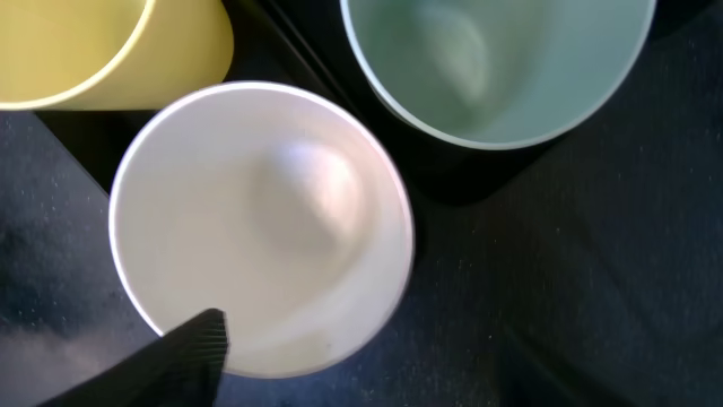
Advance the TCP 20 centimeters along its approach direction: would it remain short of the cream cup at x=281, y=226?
no
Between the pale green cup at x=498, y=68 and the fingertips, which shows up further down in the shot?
the fingertips
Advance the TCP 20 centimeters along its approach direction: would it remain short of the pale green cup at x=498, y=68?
no
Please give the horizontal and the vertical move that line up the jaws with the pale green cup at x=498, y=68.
right: 5.8 centimeters, up: 5.1 centimeters
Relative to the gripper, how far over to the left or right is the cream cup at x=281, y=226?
left: 3.7 centimeters
